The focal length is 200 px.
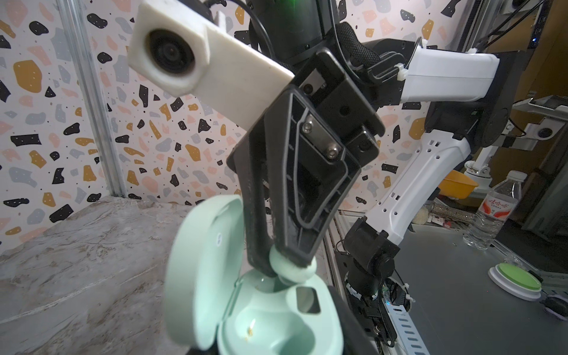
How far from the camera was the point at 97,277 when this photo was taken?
15.66 inches

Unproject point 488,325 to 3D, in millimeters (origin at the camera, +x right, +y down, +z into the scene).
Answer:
(418, 264, 396)

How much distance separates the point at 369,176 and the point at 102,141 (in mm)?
877

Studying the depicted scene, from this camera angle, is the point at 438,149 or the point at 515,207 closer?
the point at 438,149

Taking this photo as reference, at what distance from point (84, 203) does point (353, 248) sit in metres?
0.78

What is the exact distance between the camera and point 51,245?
457 mm

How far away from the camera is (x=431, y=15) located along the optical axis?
503 millimetres

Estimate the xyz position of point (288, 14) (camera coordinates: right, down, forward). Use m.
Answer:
(0.006, -0.123, 0.152)

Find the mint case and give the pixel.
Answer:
[270, 326]

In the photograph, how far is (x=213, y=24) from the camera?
0.333ft

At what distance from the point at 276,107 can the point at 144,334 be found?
403 millimetres

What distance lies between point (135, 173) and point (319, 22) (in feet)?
2.49

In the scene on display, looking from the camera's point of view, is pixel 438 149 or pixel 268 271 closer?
pixel 268 271

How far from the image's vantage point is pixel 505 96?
28.8 cm

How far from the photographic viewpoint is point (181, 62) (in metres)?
0.10

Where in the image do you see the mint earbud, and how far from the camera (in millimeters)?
(299, 274), 78 millimeters

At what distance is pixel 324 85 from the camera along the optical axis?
0.12 m

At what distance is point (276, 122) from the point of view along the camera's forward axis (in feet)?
0.34

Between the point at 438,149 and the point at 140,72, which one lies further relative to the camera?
the point at 438,149
